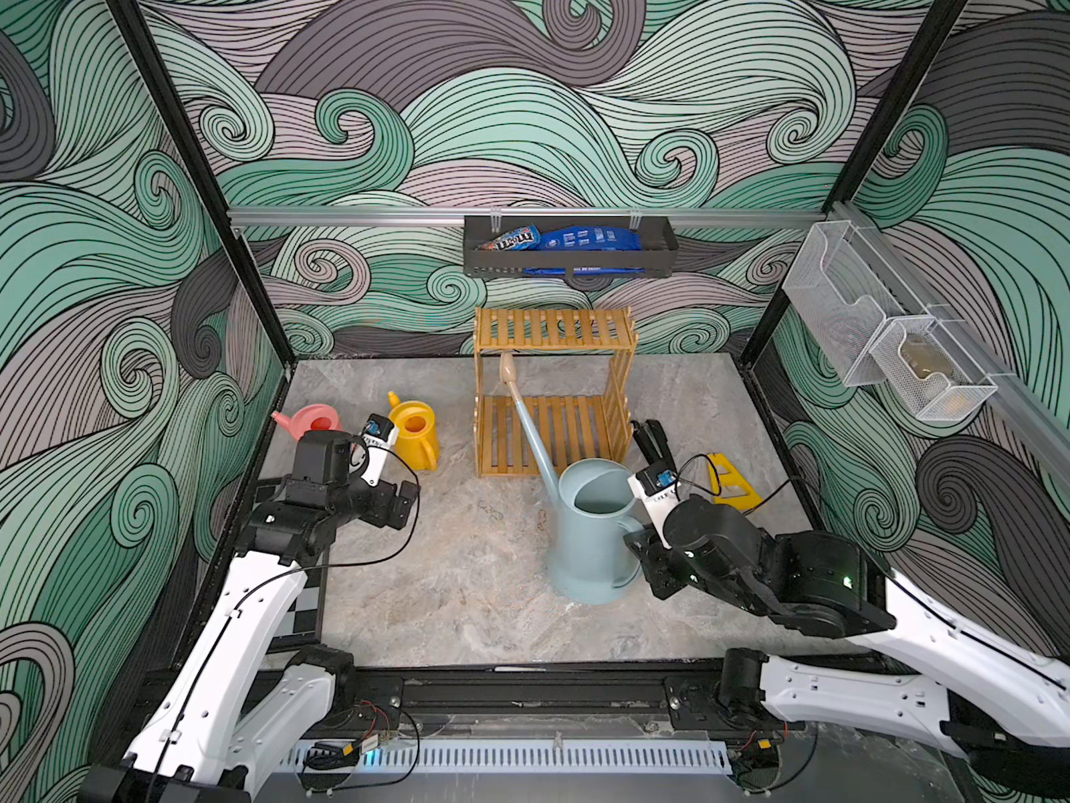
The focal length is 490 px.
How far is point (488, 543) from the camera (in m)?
0.921
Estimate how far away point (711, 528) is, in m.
0.440
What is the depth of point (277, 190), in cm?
94.6
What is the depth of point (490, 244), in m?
0.947
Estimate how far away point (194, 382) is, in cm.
90.4
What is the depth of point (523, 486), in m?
1.001
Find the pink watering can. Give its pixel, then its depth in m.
(315, 416), 0.969 m
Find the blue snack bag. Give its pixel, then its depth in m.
(590, 237), 0.934 m
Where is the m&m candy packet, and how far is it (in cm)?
(527, 238), 93.2 cm
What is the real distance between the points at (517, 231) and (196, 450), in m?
0.737
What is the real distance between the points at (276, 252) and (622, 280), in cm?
77.0
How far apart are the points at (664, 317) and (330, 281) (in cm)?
79.9
